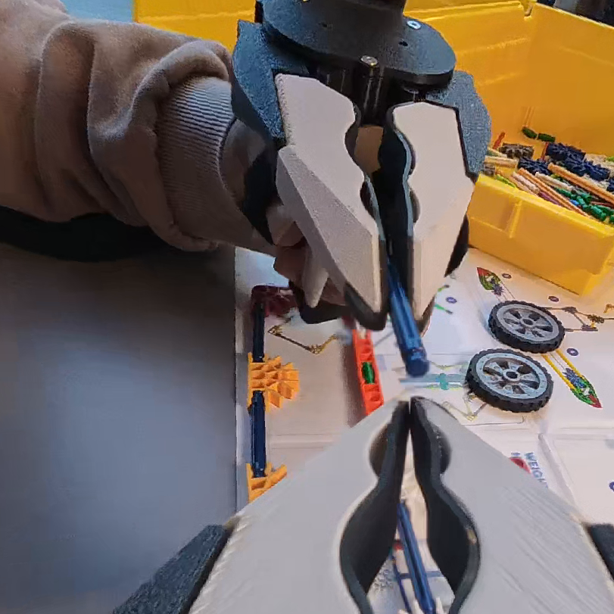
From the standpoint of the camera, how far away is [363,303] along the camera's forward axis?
174mm

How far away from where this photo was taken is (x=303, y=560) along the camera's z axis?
0.083 m

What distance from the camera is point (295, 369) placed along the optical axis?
1.021 ft

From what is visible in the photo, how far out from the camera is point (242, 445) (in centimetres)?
26.7

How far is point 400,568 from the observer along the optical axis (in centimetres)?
21.2

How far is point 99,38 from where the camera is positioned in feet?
1.163

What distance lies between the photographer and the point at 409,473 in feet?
0.802

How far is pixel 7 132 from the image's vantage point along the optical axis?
35.9 centimetres
